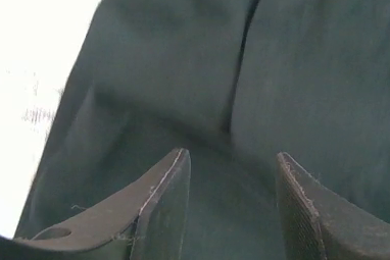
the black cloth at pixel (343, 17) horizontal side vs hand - right
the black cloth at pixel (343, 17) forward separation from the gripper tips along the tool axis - 13 cm
